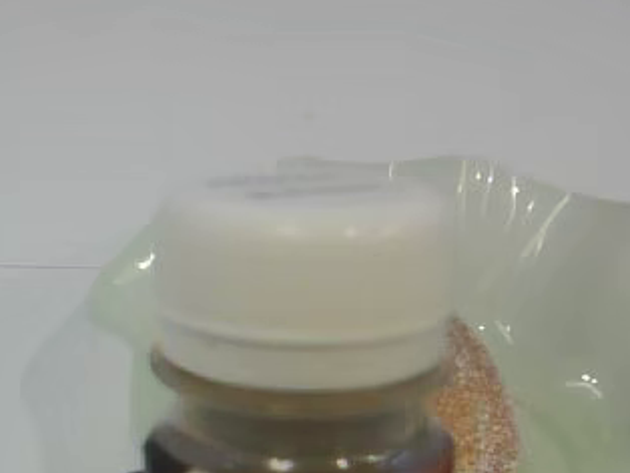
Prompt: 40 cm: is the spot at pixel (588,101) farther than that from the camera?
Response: yes

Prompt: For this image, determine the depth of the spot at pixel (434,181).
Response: 37.3 cm

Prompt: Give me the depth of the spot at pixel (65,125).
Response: 50.5 cm

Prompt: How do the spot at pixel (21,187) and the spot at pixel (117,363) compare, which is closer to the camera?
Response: the spot at pixel (117,363)

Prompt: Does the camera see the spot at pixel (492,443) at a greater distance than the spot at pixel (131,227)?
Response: no

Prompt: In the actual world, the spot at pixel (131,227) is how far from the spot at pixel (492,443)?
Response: 21.7 cm

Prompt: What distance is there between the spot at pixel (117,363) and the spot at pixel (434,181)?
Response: 13.5 cm

